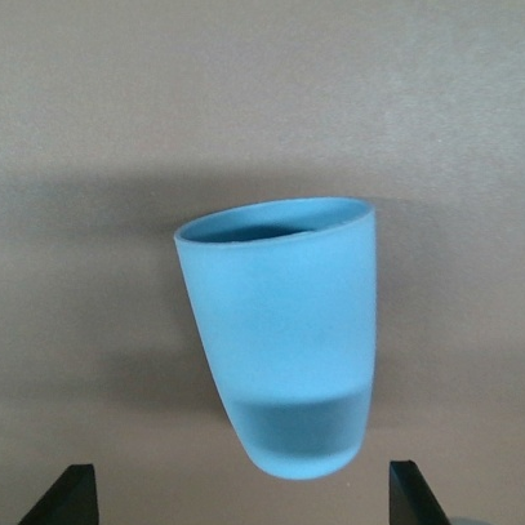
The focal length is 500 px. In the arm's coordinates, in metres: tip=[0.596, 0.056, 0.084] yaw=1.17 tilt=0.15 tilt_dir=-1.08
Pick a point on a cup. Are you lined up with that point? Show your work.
Cup: at (280, 272)
Spot straight below the gripper: (253, 432)
Error right in the picture ≈ 0.012 m
Error up in the picture ≈ 0.064 m
Picture right, in the arm's axes = (cos(yaw), sin(yaw)) = (cos(1.17), sin(1.17)) = (0.390, 0.921)
Picture up, in the arm's axes = (-sin(yaw), cos(yaw)) = (-0.921, 0.390)
Move = error right × picture right + error up × picture up = 0.012 × (0.390, 0.921) + 0.064 × (-0.921, 0.390) = (-0.054, 0.036) m
Goal = tip + move = (0.596, 0.056) + (-0.054, 0.036) = (0.542, 0.092) m
Distance to move = √((-0.054)² + 0.036²) = 0.065 m
Lined up (within 0.02 m)? 0.065 ≥ 0.02, so no
